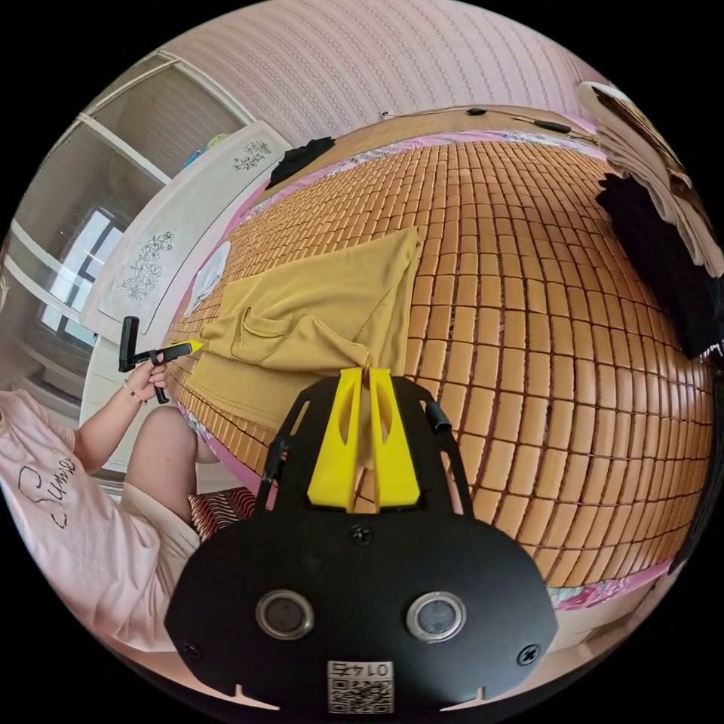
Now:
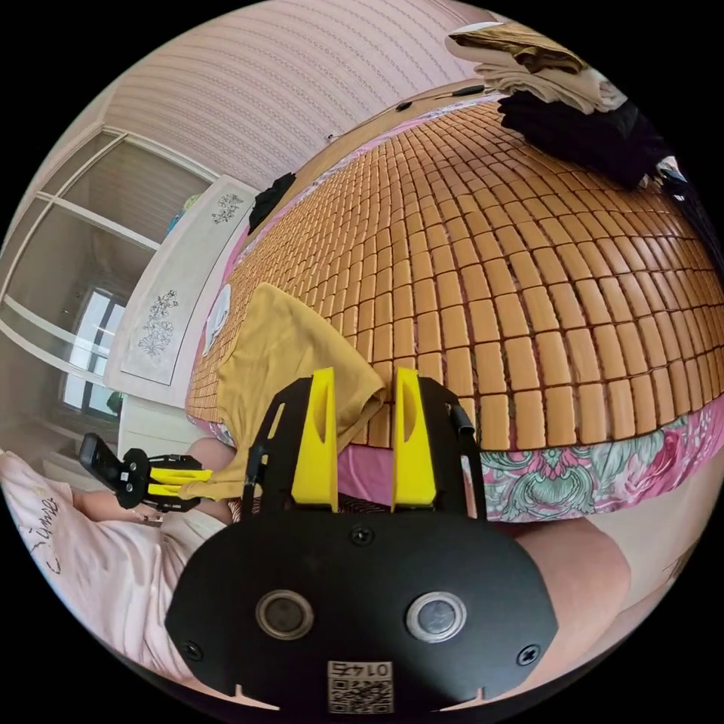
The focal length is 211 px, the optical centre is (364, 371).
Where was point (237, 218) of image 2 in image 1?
[259, 168]
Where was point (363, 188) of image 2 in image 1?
[411, 194]
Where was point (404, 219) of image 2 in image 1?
[457, 274]
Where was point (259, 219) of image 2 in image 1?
[281, 176]
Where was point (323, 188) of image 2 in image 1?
[363, 170]
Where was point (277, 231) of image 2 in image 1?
[296, 201]
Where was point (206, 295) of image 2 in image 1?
[203, 244]
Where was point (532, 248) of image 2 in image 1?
[580, 398]
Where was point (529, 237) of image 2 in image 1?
[583, 381]
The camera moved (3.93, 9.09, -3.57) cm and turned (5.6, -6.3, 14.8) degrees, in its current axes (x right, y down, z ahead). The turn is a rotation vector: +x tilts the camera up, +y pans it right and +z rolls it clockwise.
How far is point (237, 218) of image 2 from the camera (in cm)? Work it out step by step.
Match in image 1: (259, 168)
Lens distortion: too large to triangulate
Depth ~ 116.4 cm
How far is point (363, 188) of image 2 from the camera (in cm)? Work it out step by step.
Match in image 1: (411, 194)
Lens distortion: too large to triangulate
Depth ~ 34.6 cm
